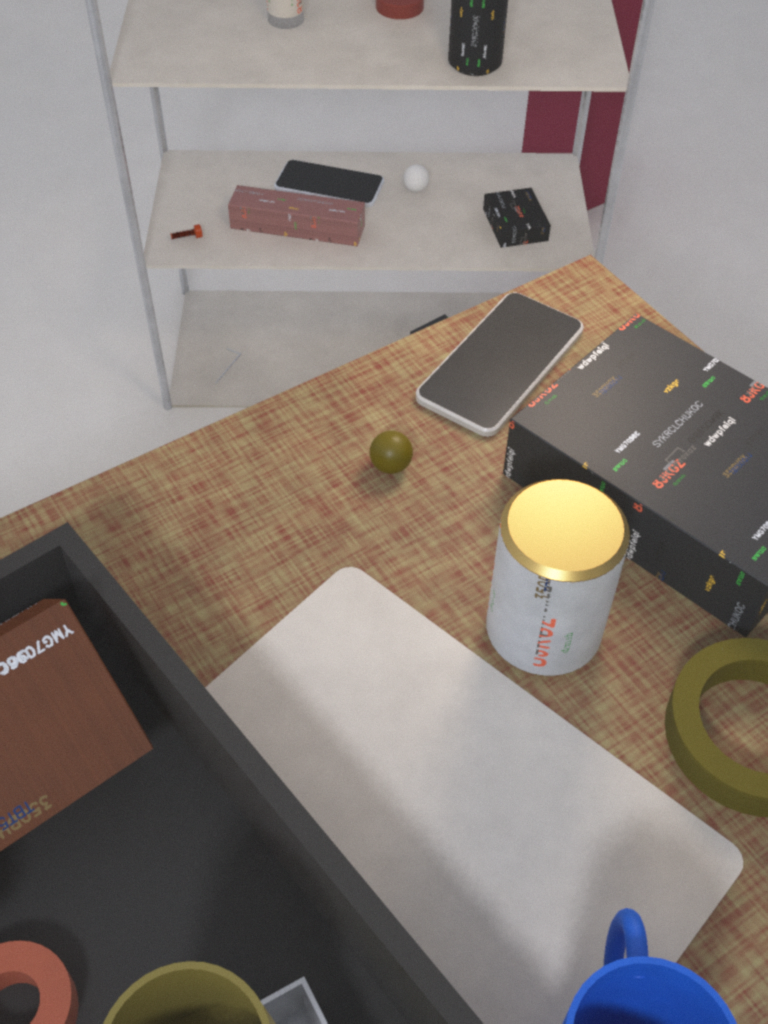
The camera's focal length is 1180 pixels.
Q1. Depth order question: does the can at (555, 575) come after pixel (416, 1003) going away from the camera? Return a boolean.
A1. true

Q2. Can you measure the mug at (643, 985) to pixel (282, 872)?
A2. approximately 20.9 centimeters

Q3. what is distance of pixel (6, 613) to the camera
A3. approximately 71.1 centimeters

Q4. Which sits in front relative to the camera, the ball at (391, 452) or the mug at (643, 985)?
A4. the mug

